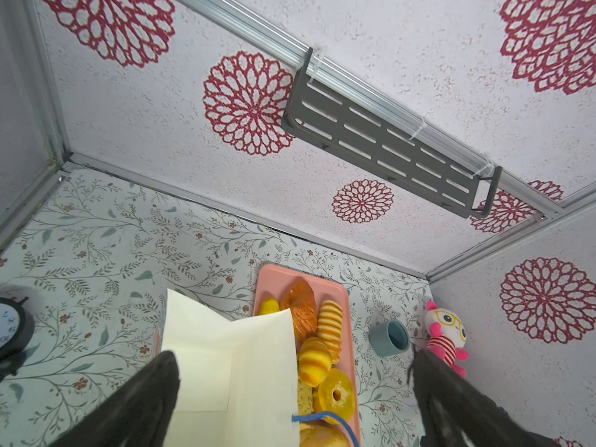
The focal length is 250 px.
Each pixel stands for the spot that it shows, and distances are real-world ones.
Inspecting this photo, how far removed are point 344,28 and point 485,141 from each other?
379mm

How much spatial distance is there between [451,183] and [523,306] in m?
0.44

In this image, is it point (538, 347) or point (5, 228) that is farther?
point (538, 347)

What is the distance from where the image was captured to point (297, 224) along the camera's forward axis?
0.77 metres

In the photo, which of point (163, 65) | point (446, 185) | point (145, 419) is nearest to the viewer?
point (145, 419)

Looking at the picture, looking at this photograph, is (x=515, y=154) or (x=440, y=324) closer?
(x=515, y=154)

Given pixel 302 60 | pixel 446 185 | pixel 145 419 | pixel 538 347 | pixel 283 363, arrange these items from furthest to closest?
pixel 538 347 → pixel 446 185 → pixel 302 60 → pixel 283 363 → pixel 145 419

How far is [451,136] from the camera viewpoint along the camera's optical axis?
1.716 feet

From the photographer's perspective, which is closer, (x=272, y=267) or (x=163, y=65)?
(x=163, y=65)

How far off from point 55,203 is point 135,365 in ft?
1.14

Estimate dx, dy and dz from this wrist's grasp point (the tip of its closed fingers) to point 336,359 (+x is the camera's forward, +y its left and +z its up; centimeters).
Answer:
(47.3, -8.7, -23.8)

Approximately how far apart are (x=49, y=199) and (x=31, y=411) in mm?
355

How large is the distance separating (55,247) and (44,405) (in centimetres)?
24.8

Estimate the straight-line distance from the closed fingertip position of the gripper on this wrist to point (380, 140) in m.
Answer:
0.46

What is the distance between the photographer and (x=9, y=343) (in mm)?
354

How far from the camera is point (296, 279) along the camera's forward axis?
66.5 centimetres

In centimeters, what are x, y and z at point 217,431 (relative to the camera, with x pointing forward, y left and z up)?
(35.8, 11.4, -27.8)

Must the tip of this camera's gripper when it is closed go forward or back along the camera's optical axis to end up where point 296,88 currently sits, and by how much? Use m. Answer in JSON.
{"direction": "forward", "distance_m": 0.320}

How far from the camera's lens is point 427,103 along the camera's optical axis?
0.48 m

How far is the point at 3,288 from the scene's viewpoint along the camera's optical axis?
1.337 ft

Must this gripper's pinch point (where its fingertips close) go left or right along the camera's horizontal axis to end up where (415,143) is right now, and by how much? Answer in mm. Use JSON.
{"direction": "right", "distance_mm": 242}

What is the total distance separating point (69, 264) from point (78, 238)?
2.03 inches

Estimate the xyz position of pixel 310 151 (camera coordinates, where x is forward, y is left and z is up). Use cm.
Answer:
(58.0, -2.7, 15.8)

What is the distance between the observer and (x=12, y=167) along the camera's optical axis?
482 mm

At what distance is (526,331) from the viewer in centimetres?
67.6

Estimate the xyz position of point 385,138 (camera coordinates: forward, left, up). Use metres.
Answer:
(0.486, -0.169, 0.155)

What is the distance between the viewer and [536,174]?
595 millimetres
